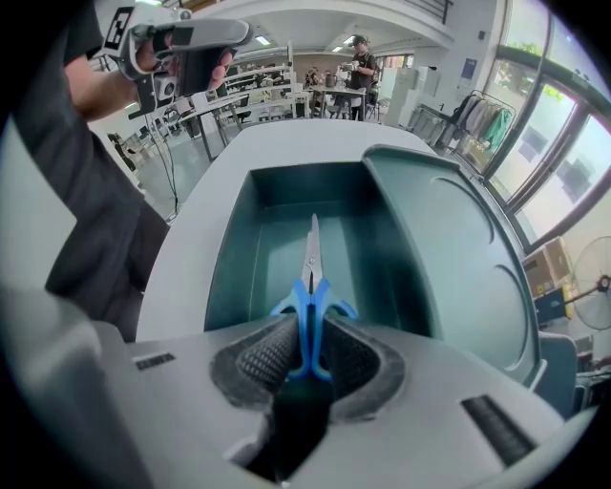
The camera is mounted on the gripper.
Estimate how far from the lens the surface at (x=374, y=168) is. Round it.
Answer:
around 13 centimetres
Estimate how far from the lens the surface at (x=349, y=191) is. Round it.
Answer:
around 18 centimetres
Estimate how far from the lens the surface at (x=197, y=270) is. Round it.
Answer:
around 14 centimetres
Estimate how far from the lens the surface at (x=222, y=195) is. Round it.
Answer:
around 21 centimetres
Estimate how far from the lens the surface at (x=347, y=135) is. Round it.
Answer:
around 32 centimetres
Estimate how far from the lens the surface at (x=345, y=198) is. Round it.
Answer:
around 19 centimetres
